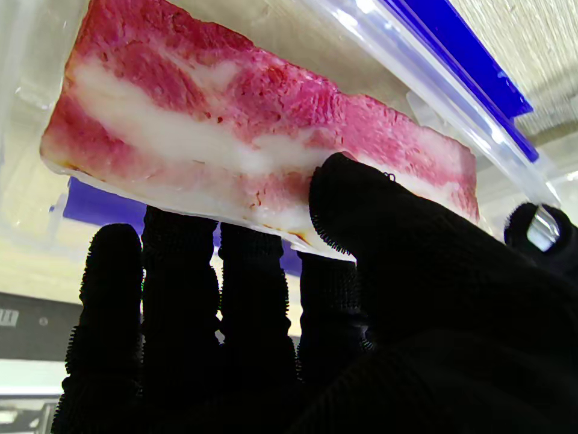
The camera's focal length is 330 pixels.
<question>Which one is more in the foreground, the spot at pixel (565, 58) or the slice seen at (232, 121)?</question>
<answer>the slice seen at (232, 121)</answer>
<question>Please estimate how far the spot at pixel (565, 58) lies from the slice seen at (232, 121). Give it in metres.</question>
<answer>0.165 metres</answer>
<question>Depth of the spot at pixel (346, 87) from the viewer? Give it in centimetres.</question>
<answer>15.7 centimetres</answer>
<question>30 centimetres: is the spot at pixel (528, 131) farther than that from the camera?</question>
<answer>nope</answer>
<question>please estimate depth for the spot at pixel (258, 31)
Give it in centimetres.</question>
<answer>13.1 centimetres</answer>
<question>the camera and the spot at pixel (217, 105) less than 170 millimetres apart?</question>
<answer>yep</answer>
